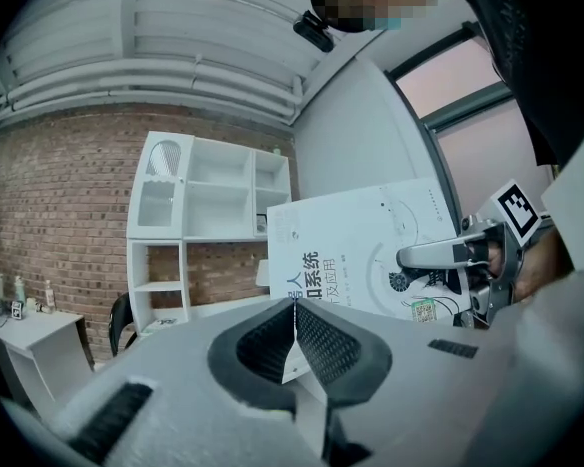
Pixel x=350, y=260 and pixel x=282, y=168: which is further from the camera? Format: JSON Answer: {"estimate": "pixel x=282, y=168"}
Find the distance between pixel x=296, y=177 and the camera. Report lengths in cm. A rough figure will do. Format: JSON Answer: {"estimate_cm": 155}
What's the range from the camera to pixel x=193, y=98 in cm? A rough figure will do. Format: JSON Answer: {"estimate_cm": 89}
How far apart are pixel x=193, y=98 and pixel x=296, y=177 in real space, point to point in cm? A rough figure will do. Format: JSON Answer: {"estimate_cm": 126}
